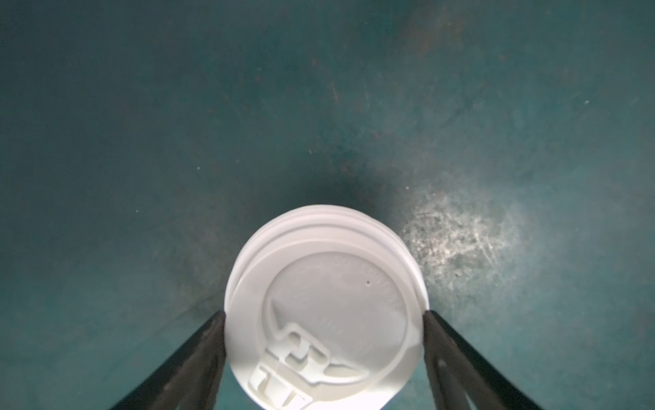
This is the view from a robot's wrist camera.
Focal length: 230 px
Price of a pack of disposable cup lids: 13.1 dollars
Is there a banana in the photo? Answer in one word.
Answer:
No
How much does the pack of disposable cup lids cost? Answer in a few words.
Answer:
13.1 dollars
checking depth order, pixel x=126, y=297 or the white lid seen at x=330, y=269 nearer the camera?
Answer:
The white lid seen at x=330, y=269.
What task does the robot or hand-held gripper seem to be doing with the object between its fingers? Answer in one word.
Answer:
Grasping
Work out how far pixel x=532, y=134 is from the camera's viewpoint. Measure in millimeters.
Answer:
87mm.
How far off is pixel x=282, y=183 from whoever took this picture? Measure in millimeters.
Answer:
97mm.
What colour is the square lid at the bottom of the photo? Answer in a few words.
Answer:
The lid is round, and white
